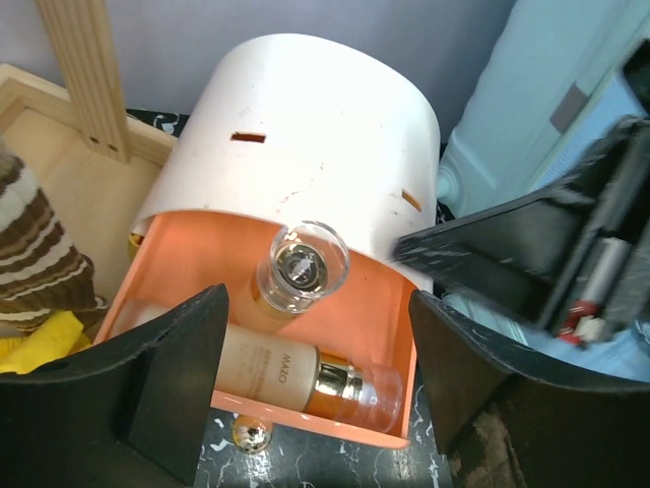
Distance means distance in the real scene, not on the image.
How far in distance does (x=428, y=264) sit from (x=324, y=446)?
11.84 inches

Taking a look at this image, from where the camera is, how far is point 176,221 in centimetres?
26.4

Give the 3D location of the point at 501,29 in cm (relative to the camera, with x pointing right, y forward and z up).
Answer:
(20.2, 45.3, 25.2)

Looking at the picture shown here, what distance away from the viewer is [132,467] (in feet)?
0.243

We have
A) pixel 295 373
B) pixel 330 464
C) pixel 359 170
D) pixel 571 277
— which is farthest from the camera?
pixel 330 464

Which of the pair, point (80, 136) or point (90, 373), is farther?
point (80, 136)

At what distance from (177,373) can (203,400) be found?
2.8 centimetres

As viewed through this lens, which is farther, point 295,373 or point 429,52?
point 429,52

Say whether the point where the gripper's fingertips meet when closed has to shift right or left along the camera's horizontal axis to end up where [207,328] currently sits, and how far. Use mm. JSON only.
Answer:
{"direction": "left", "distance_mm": 34}

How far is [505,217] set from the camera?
0.624ft

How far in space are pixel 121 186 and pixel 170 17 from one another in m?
0.184

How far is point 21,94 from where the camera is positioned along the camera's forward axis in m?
0.422

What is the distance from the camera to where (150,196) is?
0.847 ft

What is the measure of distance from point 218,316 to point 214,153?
0.140m

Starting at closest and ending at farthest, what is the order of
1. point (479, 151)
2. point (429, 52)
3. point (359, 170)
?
point (359, 170) < point (479, 151) < point (429, 52)

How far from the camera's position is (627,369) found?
1.931 feet

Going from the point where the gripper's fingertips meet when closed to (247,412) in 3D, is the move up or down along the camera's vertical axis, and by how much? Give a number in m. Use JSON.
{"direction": "down", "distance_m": 0.057}

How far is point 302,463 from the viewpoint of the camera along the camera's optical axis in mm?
406

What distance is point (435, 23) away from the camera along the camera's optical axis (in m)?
0.434

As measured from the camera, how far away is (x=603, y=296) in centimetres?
16.5

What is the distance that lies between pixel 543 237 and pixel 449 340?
10.5cm

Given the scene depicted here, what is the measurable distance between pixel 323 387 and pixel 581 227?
156mm

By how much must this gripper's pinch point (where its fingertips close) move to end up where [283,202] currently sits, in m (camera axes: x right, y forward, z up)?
(-0.022, 0.073, 0.044)

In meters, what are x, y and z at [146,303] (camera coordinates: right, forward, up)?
(-0.102, 0.223, -0.031)

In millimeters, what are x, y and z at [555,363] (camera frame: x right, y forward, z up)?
(47, 81, -24)

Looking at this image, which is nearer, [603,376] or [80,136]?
[603,376]

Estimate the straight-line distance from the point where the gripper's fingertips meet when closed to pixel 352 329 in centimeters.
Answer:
14.1
